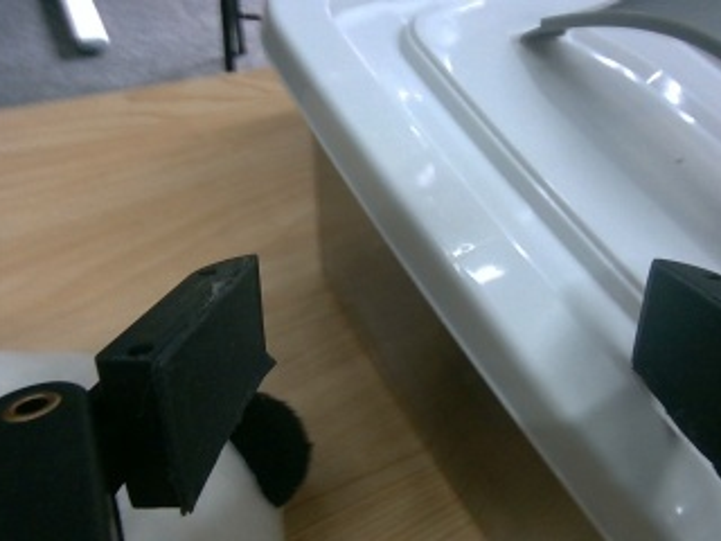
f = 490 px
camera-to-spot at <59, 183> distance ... 26.1 cm
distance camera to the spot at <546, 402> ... 8.9 cm
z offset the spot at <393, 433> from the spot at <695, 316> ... 13.3 cm
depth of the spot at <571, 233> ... 12.7 cm
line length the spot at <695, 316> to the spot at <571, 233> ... 5.3 cm
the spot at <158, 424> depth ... 6.8 cm
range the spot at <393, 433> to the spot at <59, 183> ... 20.8 cm
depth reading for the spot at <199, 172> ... 27.7 cm
